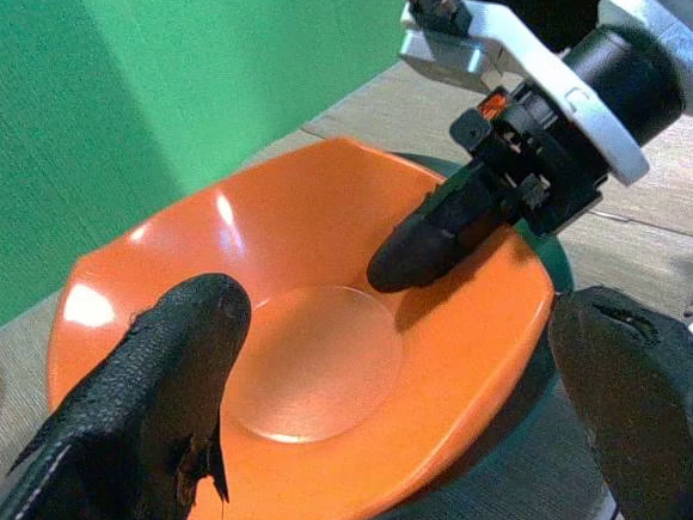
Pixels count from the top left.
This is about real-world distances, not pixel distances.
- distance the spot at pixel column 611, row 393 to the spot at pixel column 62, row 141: 0.338 metres
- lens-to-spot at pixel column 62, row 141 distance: 0.312 metres
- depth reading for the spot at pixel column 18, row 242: 0.312 metres
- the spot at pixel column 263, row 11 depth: 0.390 metres
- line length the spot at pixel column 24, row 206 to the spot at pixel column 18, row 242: 0.024 metres
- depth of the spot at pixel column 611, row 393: 0.079 metres
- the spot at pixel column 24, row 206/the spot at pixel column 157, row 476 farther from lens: The spot at pixel column 24, row 206
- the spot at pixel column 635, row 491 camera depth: 0.072 metres
